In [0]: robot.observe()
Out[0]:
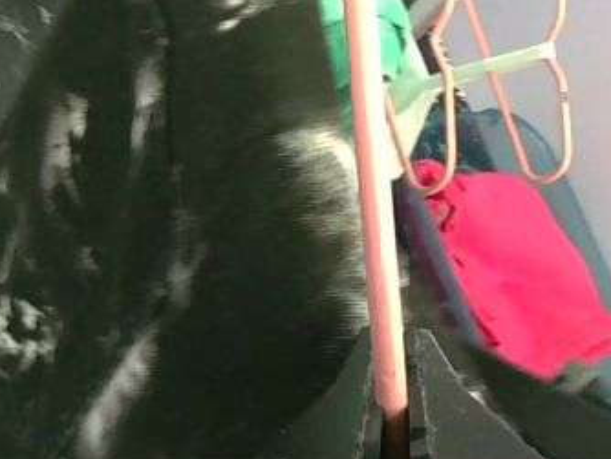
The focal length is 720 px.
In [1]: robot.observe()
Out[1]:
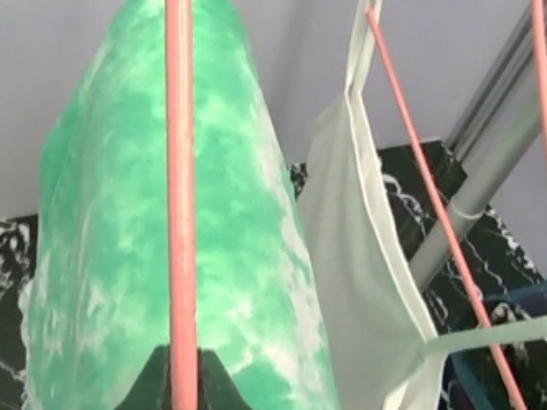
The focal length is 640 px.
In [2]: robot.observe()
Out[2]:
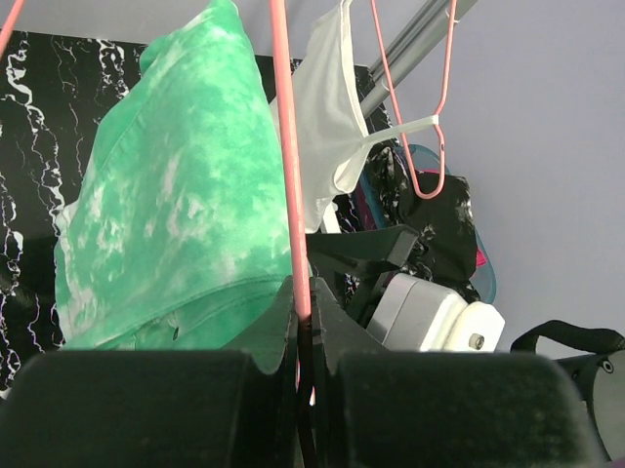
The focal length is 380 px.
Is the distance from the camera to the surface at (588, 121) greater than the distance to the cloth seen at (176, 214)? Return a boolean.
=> True
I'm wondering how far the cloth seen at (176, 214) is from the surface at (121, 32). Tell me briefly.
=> About 61.6 cm, straight-line.
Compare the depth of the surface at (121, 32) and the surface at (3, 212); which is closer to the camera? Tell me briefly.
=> Looks like the surface at (3, 212).
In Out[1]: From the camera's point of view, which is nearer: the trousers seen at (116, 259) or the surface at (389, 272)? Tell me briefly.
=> Closer: the trousers seen at (116, 259)
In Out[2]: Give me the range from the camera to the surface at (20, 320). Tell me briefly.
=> 45.9 cm or so.
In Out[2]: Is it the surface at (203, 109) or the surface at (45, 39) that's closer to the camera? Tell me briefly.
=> The surface at (203, 109) is closer to the camera.
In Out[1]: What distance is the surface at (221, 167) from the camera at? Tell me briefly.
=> That's 19.3 cm.
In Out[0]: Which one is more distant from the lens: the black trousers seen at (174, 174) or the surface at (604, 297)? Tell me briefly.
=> I'd go with the surface at (604, 297).
